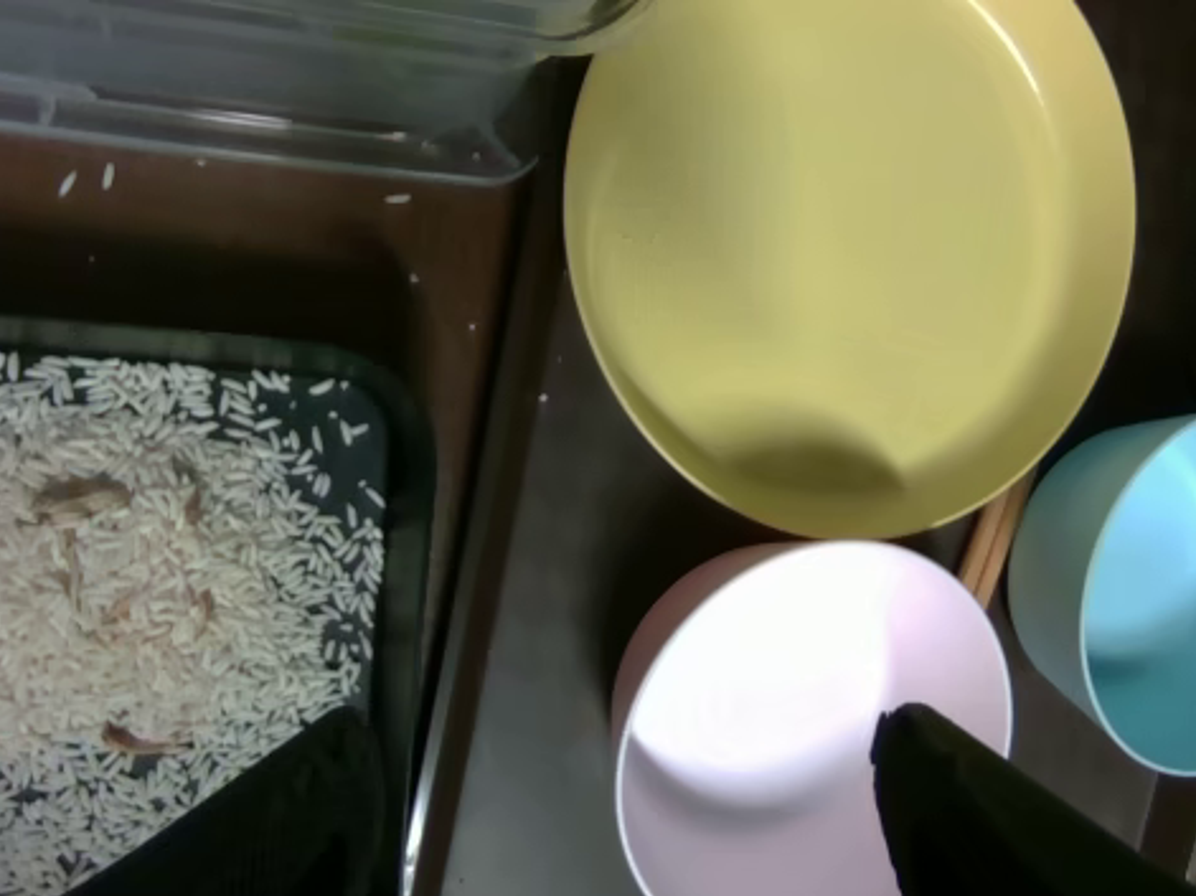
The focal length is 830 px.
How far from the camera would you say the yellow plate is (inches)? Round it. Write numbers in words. ten inches
